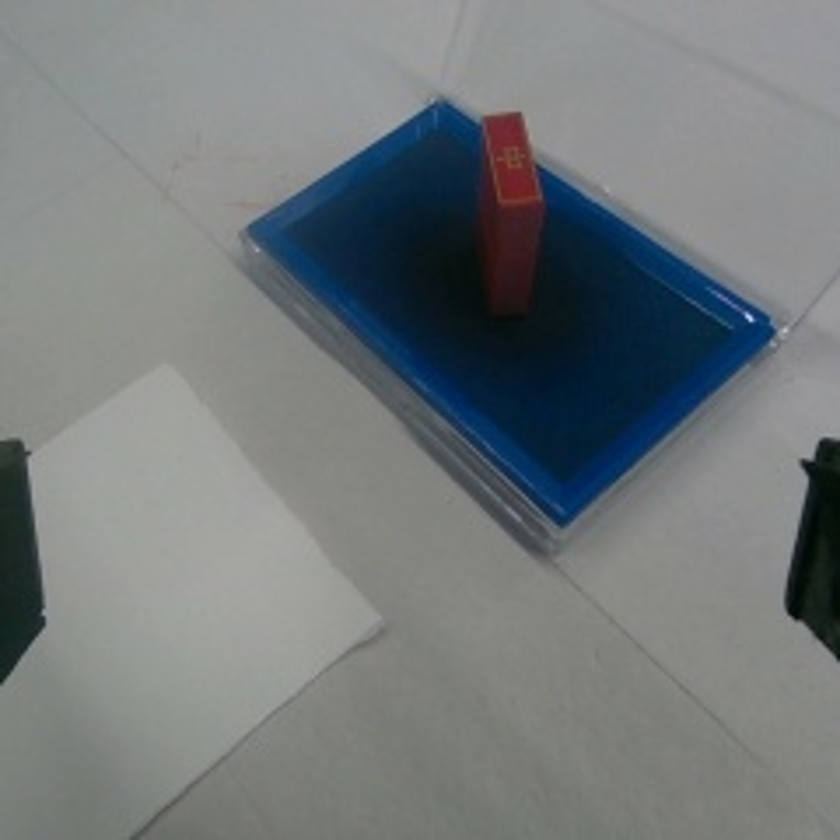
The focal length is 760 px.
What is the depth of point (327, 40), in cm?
30.5
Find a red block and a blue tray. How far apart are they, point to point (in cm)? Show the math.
Red block: at (509, 197), depth ≈ 17.7 cm
Blue tray: at (558, 390), depth ≈ 19.9 cm
Offset in the image plane ≈ 4.7 cm
Depth offset = 19.9 - 17.7 = 2.2 cm
Total distance = sqrt(offset in the image plane^2 + depth offset^2) = sqrt(4.7^2 + 2.2^2) = 5.2 cm
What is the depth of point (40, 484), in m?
0.221
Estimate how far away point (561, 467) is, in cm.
18.8
